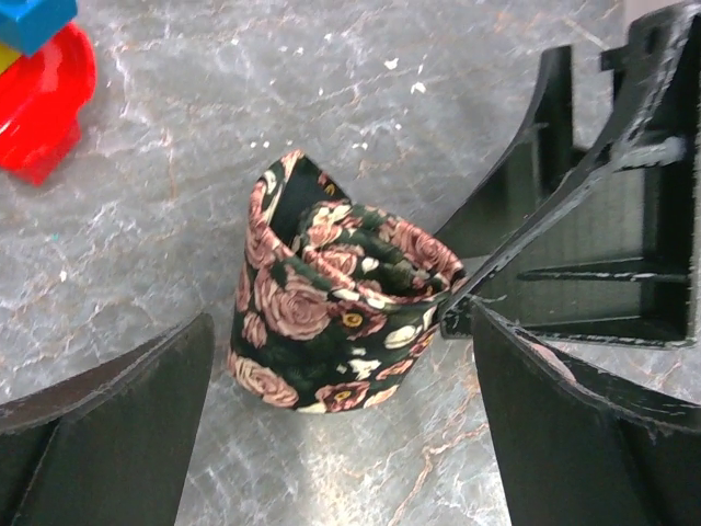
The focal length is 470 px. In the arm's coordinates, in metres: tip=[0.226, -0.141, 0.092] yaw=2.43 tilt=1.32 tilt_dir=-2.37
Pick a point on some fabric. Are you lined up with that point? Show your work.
Fabric: pixel (307, 293)
Where the gripper would land if it went straight down: (319, 343)
Offset right in the picture ≈ -0.008 m
Offset up in the picture ≈ 0.014 m
Picture right, in the arm's axes = (cos(yaw), sin(yaw)) = (cos(2.43), sin(2.43)) = (-0.757, 0.653)
Picture up, in the arm's axes = (-sin(yaw), cos(yaw)) = (-0.653, -0.757)
Move = offset right * picture right + offset up * picture up = -0.008 * (-0.757, 0.653) + 0.014 * (-0.653, -0.757) = (-0.003, -0.016) m
Target = tip + move = (0.226, -0.141) + (-0.003, -0.016) = (0.223, -0.157) m
Distance to move = sqrt((-0.003)^2 + (-0.016)^2) = 0.016 m
Lined up (within 0.02 m)? 0.016 < 0.02, so yes
